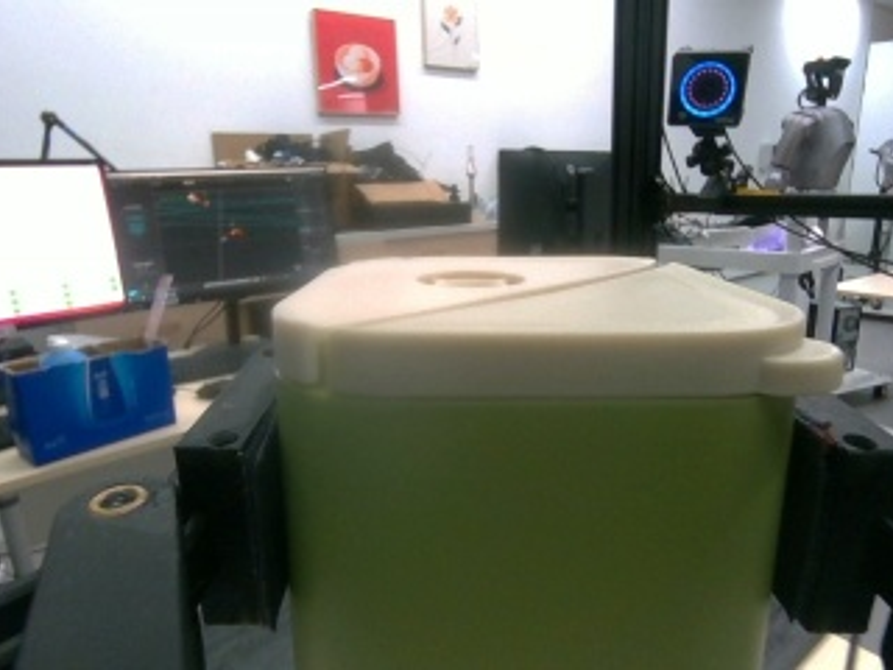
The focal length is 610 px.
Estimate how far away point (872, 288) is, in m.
2.356
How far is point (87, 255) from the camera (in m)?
1.374
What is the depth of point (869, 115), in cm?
507.4
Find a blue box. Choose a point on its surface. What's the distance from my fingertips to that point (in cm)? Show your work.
Where the fingertips would meet: pixel (499, 376), depth ≈ 11.4 cm
Blue box: pixel (96, 400), depth ≈ 106.0 cm
Forward = object depth - fingertip depth = 106.0 - 11.4 = 94.6 cm
Right of the fingertips ≈ -62.8 cm
Down from the fingertips ≈ 10.5 cm
Distance = √(forward² + right² + down²) = √(94.6² + (-62.8)² + 10.5²) = 114.0 cm
